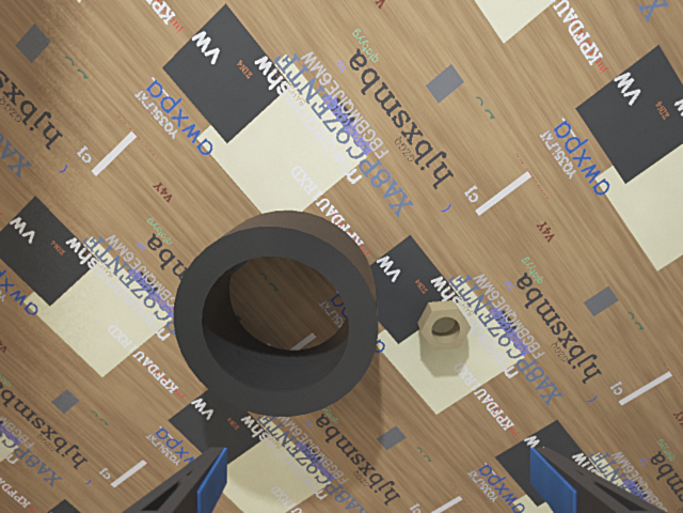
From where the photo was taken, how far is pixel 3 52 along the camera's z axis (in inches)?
9.27

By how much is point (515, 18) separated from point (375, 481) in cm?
29.8

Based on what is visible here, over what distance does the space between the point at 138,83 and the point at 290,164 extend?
0.09 metres

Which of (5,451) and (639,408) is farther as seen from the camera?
(5,451)

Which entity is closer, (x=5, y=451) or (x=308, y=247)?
(x=308, y=247)

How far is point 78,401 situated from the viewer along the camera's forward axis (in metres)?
0.29

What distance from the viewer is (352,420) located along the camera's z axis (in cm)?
28.8

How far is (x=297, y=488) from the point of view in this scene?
305mm

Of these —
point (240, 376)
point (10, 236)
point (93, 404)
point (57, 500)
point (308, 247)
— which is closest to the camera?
point (308, 247)

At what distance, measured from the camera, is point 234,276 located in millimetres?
264

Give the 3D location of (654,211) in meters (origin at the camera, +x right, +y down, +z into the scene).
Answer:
(0.177, -0.026, 0.242)

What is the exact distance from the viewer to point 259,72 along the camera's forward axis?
232 mm

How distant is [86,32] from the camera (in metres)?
0.23

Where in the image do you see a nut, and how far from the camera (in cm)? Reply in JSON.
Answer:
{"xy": [447, 337], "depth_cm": 26.1}

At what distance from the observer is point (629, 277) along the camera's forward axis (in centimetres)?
25.3

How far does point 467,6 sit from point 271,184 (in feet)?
0.46

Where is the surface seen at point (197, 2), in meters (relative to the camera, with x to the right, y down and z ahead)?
(-0.075, -0.133, 0.225)

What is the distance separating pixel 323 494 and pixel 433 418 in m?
0.10
